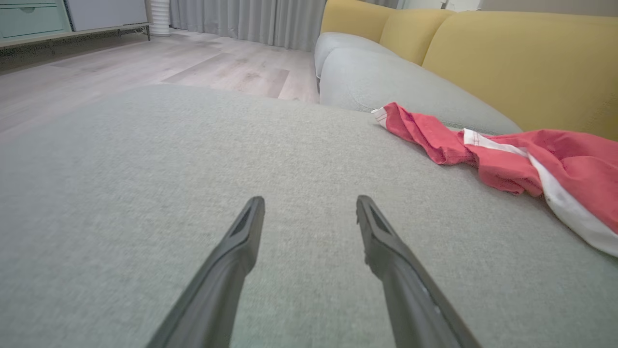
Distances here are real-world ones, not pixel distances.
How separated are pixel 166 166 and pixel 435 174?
27.9cm

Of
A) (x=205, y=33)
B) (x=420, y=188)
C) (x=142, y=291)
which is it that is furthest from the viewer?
(x=205, y=33)

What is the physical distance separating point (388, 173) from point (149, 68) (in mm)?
1971

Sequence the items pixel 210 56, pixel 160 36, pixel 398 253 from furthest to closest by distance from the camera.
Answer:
pixel 160 36 → pixel 210 56 → pixel 398 253

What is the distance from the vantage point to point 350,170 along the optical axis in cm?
24.9

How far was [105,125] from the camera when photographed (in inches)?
10.20

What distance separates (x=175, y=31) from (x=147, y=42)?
0.928m

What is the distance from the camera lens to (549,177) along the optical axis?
240 mm

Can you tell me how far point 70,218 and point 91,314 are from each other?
3.09 inches

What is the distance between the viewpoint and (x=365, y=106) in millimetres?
627

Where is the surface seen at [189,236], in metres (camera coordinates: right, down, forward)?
(-0.085, 0.035, 0.163)

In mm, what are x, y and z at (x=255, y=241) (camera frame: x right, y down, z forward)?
(-21, 21, 88)

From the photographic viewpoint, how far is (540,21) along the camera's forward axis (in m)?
0.735

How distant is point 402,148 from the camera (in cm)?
30.6

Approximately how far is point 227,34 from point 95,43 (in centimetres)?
168.4

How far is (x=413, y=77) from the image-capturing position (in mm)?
871

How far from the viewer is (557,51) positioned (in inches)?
25.43

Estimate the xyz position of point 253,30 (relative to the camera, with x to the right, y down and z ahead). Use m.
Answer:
(-0.767, -2.088, 3.116)

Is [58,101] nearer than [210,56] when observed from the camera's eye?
Yes

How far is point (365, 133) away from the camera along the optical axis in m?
0.329

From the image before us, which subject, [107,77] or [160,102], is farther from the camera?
[107,77]

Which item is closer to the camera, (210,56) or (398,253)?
(398,253)

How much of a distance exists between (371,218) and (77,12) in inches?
96.28
